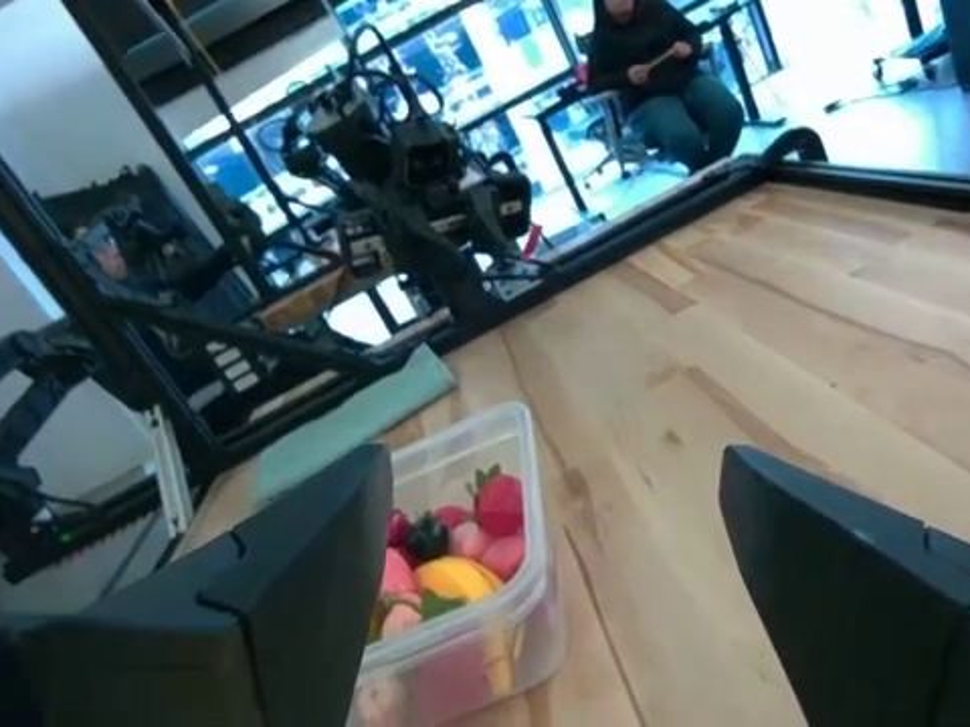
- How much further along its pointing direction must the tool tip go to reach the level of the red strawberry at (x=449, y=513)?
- Approximately 24.8 centimeters.
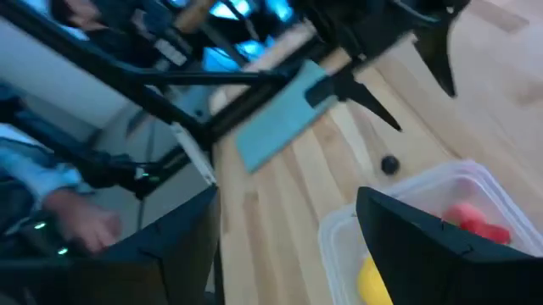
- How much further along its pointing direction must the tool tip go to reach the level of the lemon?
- Approximately 10.7 centimeters.
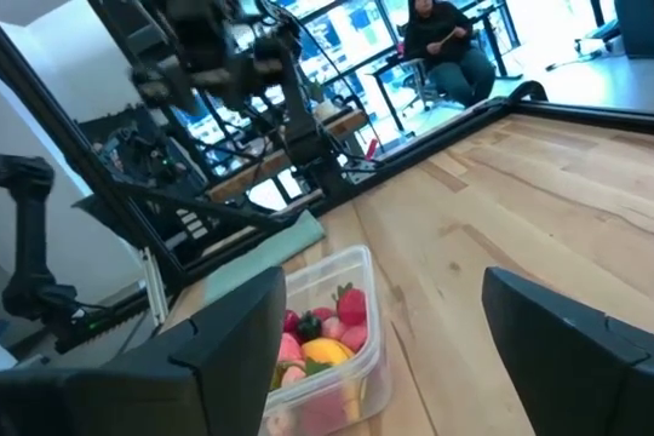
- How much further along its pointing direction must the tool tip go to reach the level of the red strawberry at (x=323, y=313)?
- Approximately 24.5 centimeters.
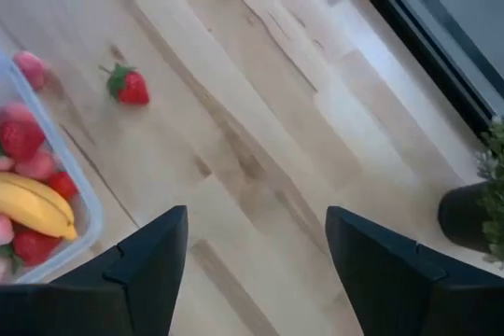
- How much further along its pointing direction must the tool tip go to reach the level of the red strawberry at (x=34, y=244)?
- Approximately 10.6 centimeters.
